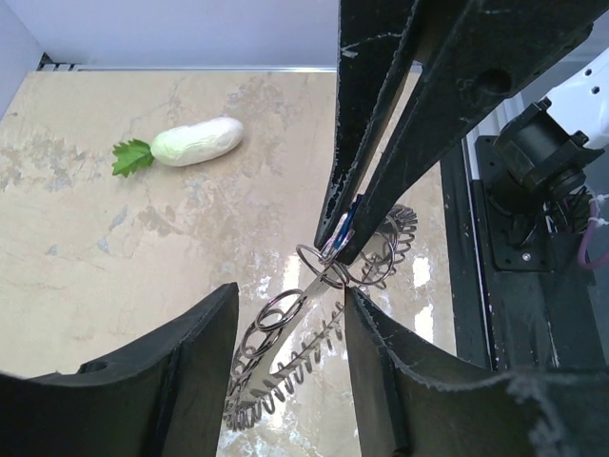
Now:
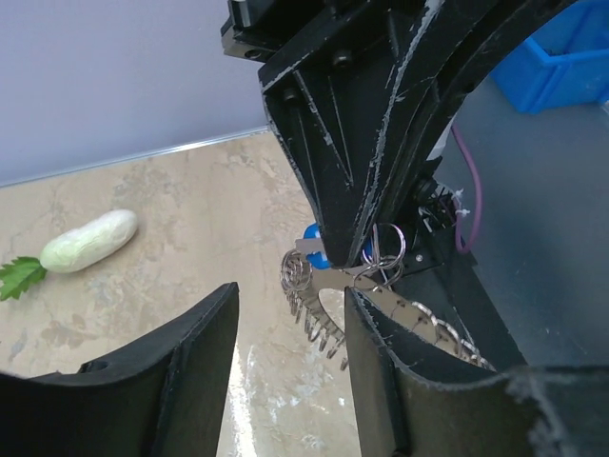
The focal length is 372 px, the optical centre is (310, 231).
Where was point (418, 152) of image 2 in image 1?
moved
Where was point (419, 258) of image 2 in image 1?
[526, 257]
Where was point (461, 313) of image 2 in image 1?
[554, 332]
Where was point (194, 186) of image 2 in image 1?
[305, 112]
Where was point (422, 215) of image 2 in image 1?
[545, 211]
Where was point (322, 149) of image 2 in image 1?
moved
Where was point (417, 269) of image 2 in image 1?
[519, 268]
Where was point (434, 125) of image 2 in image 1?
moved
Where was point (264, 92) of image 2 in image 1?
moved
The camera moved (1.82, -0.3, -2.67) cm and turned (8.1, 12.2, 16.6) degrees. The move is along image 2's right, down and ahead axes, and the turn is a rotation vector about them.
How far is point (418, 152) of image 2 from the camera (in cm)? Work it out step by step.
In image 1: it moved, so can't triangulate
Depth by eye: about 13.5 cm
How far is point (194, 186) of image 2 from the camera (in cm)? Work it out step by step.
In image 1: (305, 112)
Lens distortion: small
With the camera's turn undone = (305, 112) rotated by (-8.1, -12.2, -16.6) degrees = (200, 182)
Shift in x = 200 - 194 = 6 px, too small to triangulate
Depth by eye: about 60.1 cm
